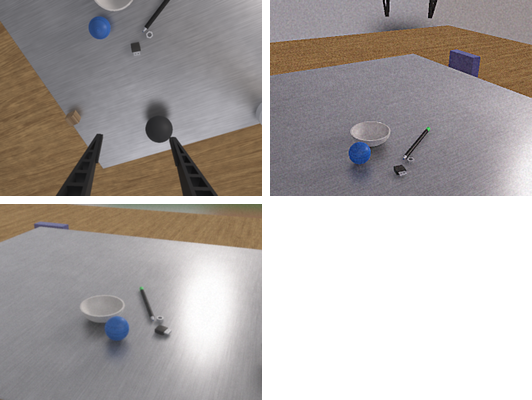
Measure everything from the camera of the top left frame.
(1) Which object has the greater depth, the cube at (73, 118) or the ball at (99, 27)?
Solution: I'd go with the cube.
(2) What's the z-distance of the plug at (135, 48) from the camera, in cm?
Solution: Looks like 42.1 cm.
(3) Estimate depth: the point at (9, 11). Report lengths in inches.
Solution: Estimated at 15.7 in.
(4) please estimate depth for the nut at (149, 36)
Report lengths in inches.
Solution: About 16.1 in from the camera.
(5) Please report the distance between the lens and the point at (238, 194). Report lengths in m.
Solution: Somewhere near 1.805 m.
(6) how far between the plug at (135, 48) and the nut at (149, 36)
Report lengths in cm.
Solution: About 3.7 cm apart.
